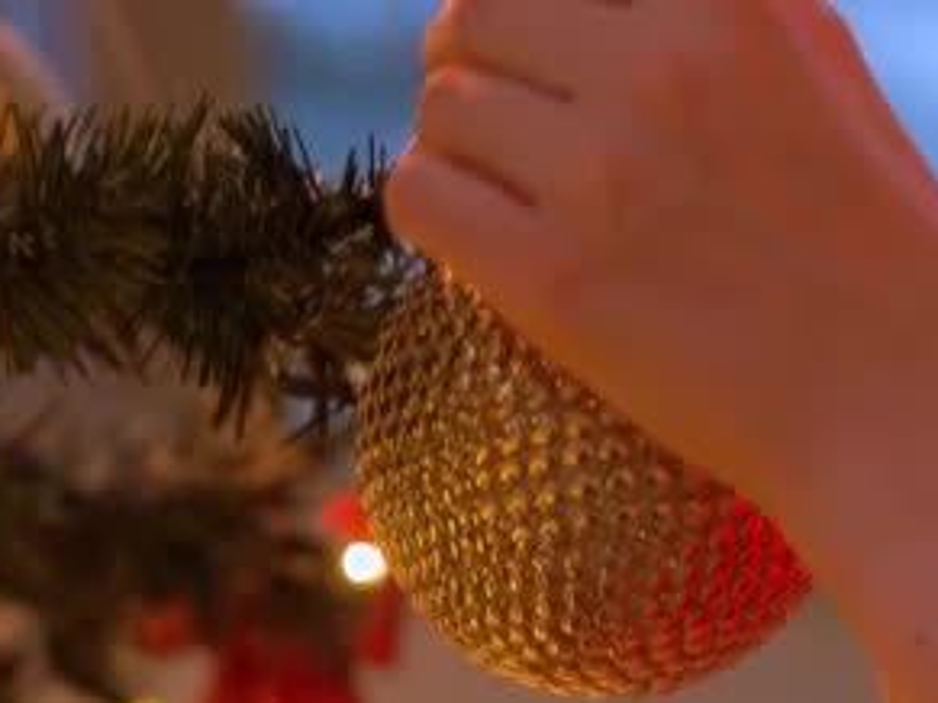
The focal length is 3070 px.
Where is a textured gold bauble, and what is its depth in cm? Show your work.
Location: (552, 517)
Opposite edges: (372, 372), (736, 659)
Apparent span = √((736 − 372)² + (659 − 372)²) = 464 px
Physical span ≈ 7.9 cm
Distance from the camera = focal length × physical span ÷ apparent span = 3070 × 7.9 ÷ 464 = 52.3 cm
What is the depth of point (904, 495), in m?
0.490
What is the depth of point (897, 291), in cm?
50.2
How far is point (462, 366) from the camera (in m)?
0.526
